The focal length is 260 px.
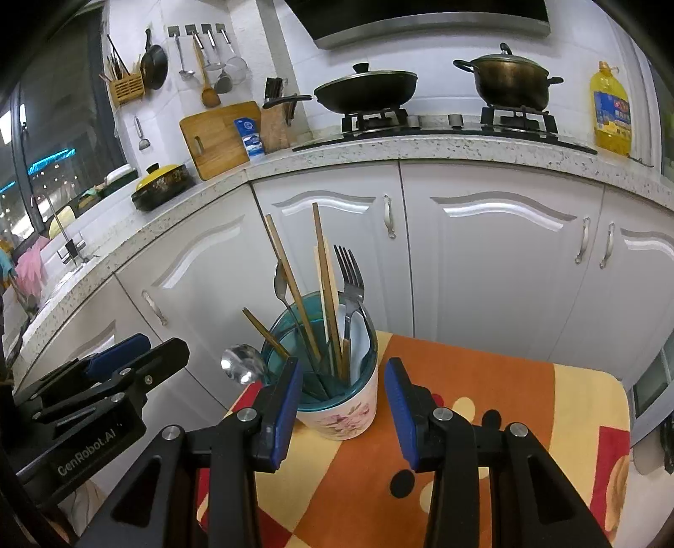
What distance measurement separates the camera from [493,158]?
0.35m

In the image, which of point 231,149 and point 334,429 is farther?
point 231,149

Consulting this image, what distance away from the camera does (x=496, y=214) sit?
43.9cm

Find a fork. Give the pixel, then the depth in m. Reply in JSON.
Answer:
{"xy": [349, 274], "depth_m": 0.222}

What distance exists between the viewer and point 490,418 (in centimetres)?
25.5

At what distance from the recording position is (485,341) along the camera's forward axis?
0.66 m

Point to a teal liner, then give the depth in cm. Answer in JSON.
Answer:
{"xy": [317, 404], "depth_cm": 21.2}

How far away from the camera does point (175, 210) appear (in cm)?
49.4

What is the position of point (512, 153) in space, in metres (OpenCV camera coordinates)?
(0.302, -0.255, 0.327)

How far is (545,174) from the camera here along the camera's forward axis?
32.6cm

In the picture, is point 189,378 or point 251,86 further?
point 251,86

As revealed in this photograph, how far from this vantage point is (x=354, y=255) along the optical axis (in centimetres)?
71.2

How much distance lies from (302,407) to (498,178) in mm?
499

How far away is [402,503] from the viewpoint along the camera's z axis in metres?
0.21

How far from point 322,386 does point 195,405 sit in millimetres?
599

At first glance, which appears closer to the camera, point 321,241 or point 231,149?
point 321,241

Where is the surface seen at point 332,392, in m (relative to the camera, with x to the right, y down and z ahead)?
(-0.007, 0.098, 0.262)

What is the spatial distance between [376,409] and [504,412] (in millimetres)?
165

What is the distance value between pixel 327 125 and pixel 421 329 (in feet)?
3.19
